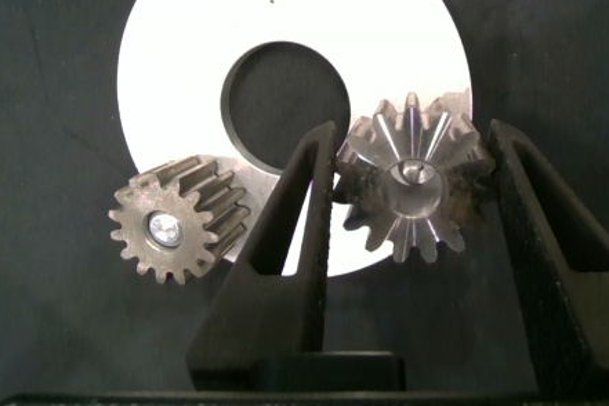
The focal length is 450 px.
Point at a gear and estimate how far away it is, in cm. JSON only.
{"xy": [180, 214], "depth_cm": 15.1}
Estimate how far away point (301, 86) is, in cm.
17.0
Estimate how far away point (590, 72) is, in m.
0.15
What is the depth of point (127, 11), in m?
0.17
